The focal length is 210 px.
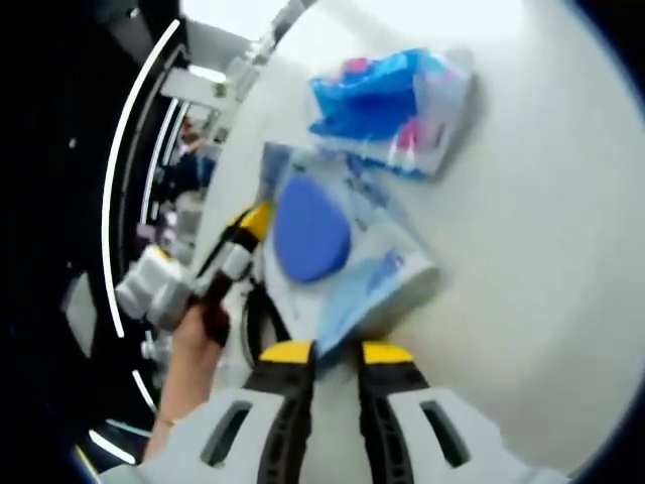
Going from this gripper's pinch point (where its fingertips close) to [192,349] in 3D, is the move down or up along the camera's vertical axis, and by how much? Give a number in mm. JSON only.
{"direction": "down", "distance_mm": 46}

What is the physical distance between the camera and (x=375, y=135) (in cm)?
13.4

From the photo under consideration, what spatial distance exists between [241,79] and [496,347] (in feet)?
10.949

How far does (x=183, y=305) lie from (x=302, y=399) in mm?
163

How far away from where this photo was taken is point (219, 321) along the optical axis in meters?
0.205

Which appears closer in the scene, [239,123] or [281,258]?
[281,258]

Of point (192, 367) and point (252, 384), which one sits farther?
point (192, 367)

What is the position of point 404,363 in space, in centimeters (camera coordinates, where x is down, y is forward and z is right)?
(5.1, 7.9, 3.2)

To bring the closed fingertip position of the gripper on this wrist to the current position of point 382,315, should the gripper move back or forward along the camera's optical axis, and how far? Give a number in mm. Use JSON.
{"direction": "back", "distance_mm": 23}

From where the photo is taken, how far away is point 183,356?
15.3 cm

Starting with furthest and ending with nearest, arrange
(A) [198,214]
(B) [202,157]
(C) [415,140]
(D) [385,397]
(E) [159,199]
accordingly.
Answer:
(E) [159,199] > (A) [198,214] > (B) [202,157] > (C) [415,140] > (D) [385,397]

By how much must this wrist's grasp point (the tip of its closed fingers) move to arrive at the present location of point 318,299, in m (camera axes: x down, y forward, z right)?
(-0.018, 0.015, -0.020)

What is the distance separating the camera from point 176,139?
12.209 ft

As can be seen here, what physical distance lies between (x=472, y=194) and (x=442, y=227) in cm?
2.3

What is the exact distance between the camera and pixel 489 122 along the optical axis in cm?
7.7

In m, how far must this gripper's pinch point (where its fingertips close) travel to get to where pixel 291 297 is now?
0.057

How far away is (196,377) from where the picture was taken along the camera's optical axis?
15.3cm

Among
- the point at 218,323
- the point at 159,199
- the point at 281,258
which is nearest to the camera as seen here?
the point at 281,258

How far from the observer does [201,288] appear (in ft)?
0.573

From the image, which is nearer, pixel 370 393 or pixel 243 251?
pixel 370 393

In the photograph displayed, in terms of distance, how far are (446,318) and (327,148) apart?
0.156m

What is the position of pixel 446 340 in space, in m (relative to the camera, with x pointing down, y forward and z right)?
(0.045, 0.085, 0.055)

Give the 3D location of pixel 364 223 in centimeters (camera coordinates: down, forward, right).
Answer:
(-1.3, 12.6, 1.9)

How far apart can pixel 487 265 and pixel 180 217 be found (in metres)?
2.761

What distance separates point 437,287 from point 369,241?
0.047 metres

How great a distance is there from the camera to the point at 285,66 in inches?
15.09

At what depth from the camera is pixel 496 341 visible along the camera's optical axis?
6.6 centimetres
